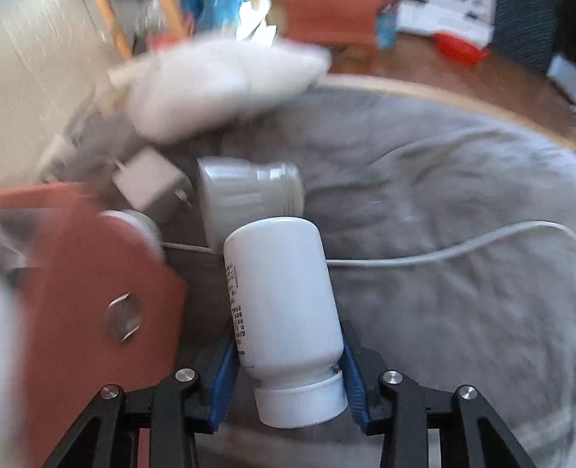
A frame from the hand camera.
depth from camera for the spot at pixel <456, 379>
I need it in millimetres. 108
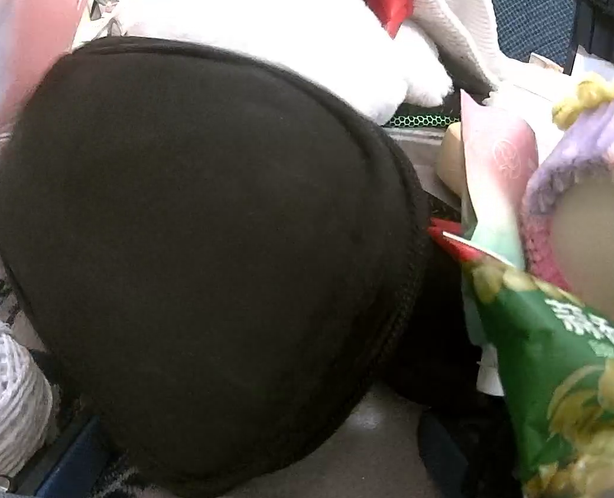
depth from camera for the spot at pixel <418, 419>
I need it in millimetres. 100
